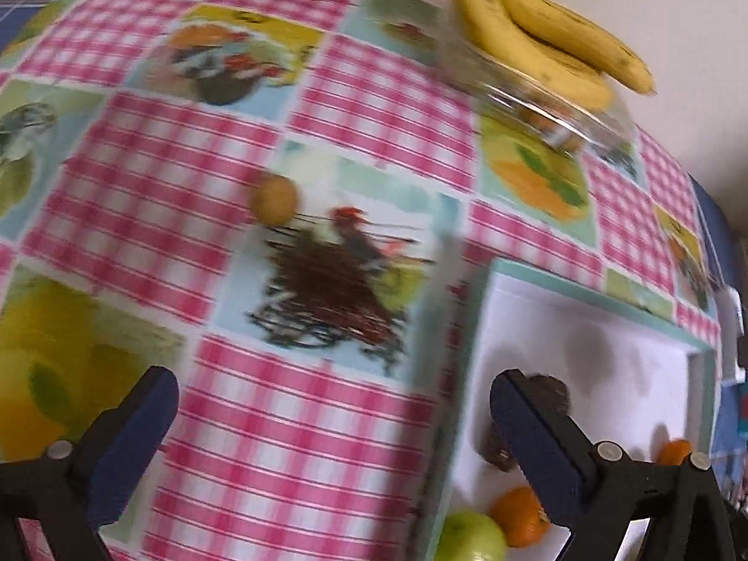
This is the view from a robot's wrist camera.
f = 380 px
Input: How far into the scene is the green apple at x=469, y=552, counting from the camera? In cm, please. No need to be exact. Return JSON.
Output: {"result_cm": 12}
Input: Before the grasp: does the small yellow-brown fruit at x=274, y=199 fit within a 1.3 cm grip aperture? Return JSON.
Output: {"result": false}
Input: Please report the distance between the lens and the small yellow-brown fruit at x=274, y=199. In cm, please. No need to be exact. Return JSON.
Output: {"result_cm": 18}
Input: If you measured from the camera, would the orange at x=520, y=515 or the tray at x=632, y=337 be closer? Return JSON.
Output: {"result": "orange"}
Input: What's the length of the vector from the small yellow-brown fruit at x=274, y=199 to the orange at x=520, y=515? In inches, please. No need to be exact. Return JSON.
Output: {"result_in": 8}
